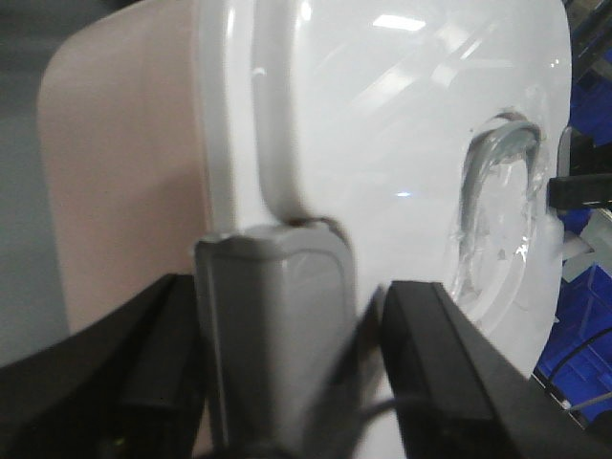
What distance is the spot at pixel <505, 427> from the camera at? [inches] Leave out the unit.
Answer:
2.4
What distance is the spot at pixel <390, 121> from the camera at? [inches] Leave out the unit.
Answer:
4.8
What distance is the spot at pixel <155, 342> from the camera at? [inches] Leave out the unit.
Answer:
3.4
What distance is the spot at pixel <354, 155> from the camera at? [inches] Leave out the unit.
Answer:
4.4
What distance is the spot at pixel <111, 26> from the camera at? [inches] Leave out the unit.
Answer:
4.4
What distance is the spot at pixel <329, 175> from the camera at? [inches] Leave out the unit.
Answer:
4.1
